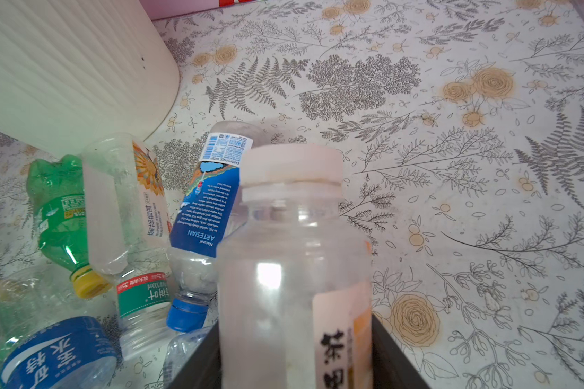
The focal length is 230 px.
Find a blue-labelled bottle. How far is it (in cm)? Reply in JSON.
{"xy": [209, 217], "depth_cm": 19.5}
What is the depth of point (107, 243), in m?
0.208
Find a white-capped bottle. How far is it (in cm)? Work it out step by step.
Location: (292, 265)
Opposite edges: (219, 278), (370, 275)
Span in pixels = √((370 - 219)² + (278 - 275)²) = 151 px
True span ≈ 5.0 cm
Distance = focal length · true span / span in pixels = 230 · 5.0 / 151 = 7.6 cm
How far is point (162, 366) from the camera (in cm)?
22.0
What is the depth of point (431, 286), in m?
0.207
